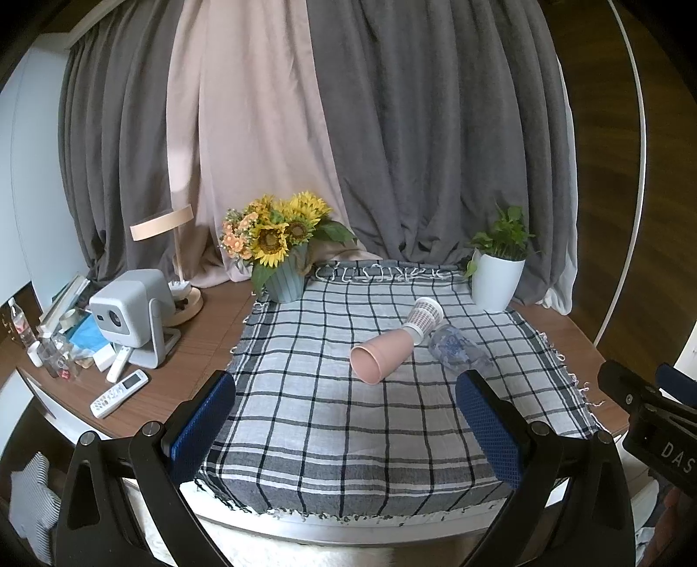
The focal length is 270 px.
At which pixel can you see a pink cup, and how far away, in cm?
(382,354), 42.9 cm

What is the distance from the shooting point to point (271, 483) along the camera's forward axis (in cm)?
29.0

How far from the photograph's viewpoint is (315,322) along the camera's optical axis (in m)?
0.62

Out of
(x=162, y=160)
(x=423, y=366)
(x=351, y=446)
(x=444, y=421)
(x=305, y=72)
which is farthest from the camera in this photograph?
(x=162, y=160)

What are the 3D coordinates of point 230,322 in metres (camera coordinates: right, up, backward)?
(-0.290, -0.067, -0.630)

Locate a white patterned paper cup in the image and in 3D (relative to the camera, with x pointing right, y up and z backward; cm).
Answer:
(421, 319), at (15.6, -4.6, -52.8)

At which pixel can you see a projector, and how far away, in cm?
(131,310), 39.3 cm

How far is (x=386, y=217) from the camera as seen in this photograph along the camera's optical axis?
0.71 m

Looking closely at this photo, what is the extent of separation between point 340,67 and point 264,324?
68.2 centimetres

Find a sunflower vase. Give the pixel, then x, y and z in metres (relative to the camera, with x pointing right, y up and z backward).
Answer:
(283,279), at (-0.154, 0.041, -0.658)

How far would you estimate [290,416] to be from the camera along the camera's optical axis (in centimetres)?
39.2

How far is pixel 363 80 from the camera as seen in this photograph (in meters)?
0.49

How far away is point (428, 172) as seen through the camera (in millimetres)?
641

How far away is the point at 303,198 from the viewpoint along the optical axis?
633 millimetres

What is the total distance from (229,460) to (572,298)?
0.91m

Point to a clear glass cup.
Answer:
[458, 349]

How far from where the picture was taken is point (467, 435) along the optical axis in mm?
342

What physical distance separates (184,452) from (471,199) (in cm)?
82.4

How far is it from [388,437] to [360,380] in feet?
0.41

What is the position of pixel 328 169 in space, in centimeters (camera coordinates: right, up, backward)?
(-4.7, 35.9, -69.8)

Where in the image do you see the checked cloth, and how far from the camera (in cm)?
(331, 419), 38.9 cm

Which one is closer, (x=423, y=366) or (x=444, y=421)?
(x=444, y=421)

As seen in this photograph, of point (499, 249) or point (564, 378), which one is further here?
point (499, 249)
